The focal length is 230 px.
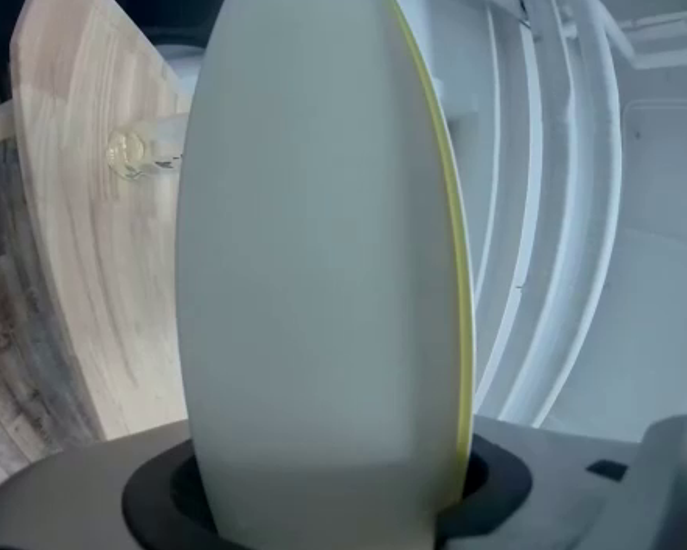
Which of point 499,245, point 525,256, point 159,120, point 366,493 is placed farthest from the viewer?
point 499,245

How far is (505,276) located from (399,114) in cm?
129.7

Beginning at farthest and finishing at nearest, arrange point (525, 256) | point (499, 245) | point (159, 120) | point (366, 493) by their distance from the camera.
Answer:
point (499, 245) → point (525, 256) → point (159, 120) → point (366, 493)

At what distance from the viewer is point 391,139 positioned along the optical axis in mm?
68

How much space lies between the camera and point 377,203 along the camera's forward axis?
0.066 m

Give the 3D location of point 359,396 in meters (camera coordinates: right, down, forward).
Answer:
(0.005, 0.035, 0.062)

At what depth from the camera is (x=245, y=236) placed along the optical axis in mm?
63

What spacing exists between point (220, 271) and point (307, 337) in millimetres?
31

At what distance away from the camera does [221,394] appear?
0.060 metres

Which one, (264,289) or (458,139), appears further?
(458,139)

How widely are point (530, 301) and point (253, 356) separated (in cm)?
121.4

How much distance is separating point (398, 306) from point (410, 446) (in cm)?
4.5

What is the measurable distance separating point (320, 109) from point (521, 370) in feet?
4.338

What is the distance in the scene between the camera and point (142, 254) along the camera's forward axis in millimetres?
293

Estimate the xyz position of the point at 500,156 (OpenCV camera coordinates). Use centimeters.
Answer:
(79.2, -60.4, 101.3)

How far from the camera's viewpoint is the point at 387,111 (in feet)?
0.224

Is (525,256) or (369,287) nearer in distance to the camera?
(369,287)

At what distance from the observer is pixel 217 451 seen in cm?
6.0

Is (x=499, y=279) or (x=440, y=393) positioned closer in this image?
(x=440, y=393)

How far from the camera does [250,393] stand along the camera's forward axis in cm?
6.1

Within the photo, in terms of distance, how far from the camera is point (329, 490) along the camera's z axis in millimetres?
60

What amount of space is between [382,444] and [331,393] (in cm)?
2.4

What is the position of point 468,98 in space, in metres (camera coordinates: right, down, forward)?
(0.573, -0.811, 0.885)
